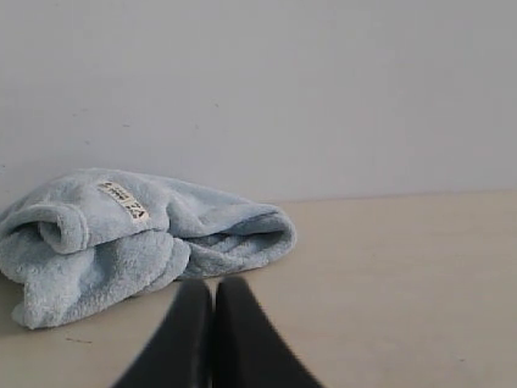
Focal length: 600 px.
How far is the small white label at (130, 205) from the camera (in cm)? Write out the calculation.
Physical size ≈ 4.6 cm
Edge pixels: (106, 182), (144, 218)
Size in the image = √((144 - 106)² + (218 - 182)²) = 52 px
Depth = focal length × physical size / size in the image = 600 × 4.6 / 52 = 53.1 cm
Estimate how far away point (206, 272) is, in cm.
56.1
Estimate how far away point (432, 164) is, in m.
0.69
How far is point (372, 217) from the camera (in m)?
0.65
